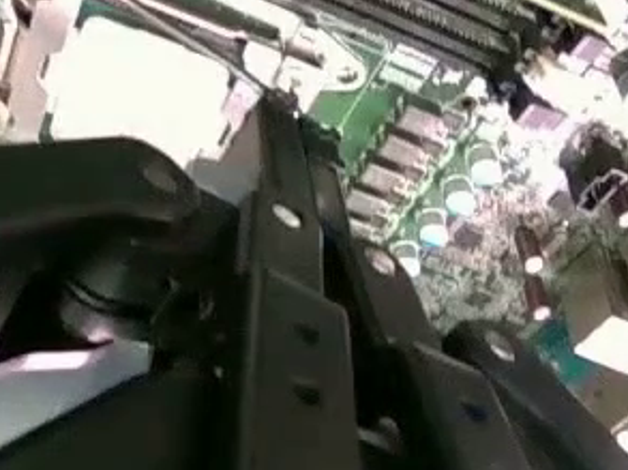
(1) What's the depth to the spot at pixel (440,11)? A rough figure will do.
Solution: 20cm.
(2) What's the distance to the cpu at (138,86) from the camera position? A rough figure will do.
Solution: 21cm.
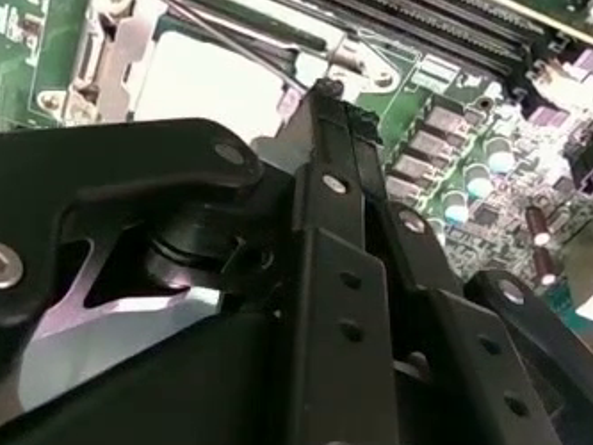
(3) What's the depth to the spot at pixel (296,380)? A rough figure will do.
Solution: 7cm.
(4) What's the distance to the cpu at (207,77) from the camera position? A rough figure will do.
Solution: 21cm.
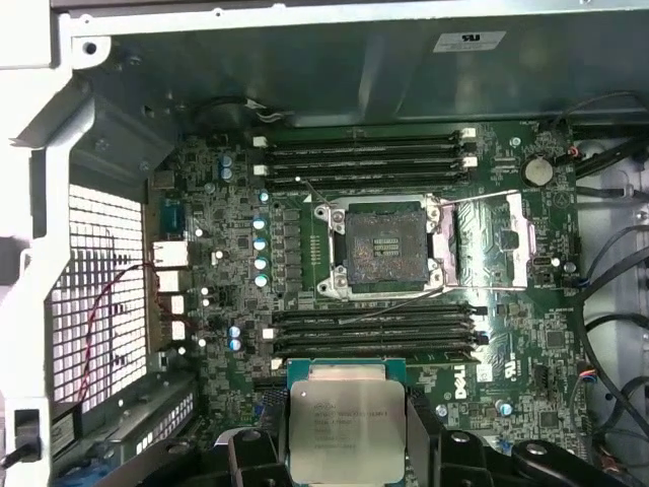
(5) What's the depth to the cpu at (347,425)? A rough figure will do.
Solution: 15cm.
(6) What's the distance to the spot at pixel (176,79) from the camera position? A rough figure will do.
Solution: 21cm.
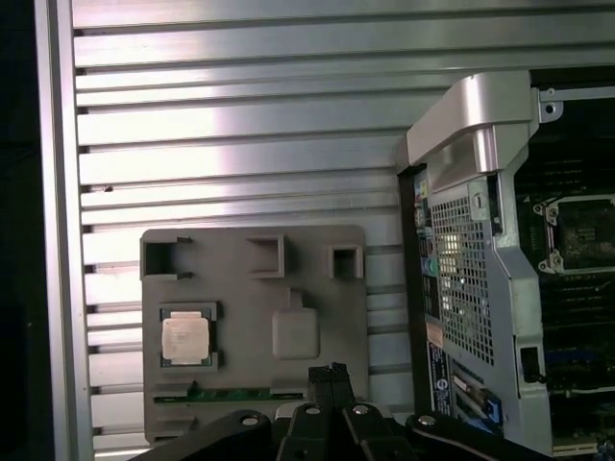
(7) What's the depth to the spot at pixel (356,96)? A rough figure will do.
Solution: 39cm.
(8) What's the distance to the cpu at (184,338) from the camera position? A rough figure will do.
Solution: 35cm.
